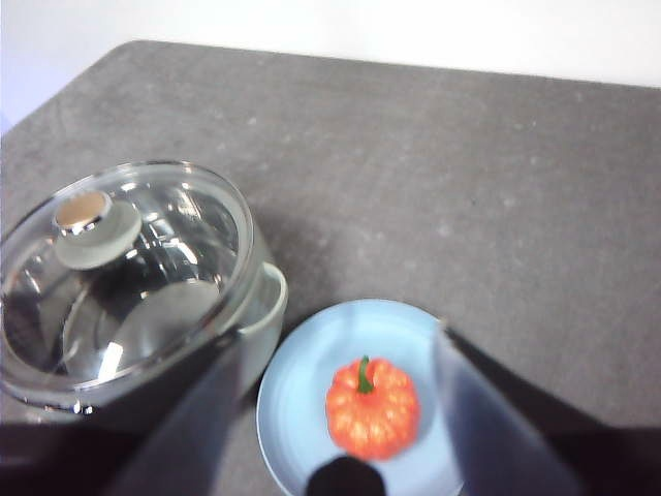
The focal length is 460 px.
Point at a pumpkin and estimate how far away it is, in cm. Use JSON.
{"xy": [373, 407], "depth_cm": 36.6}
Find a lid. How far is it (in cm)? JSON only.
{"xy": [145, 290], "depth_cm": 51.8}
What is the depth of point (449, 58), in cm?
75.5
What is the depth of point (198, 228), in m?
0.49
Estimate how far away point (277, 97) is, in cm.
76.9
